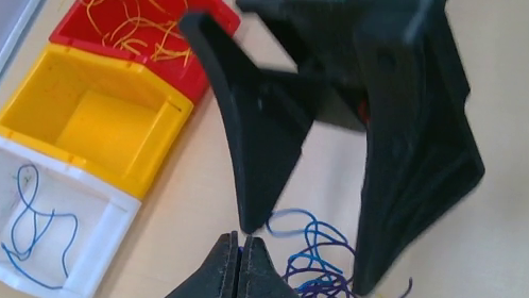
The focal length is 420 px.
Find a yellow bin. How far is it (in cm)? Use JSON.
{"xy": [99, 114], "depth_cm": 50.9}
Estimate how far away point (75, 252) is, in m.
0.446
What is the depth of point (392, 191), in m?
0.166
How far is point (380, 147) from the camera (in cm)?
15.8
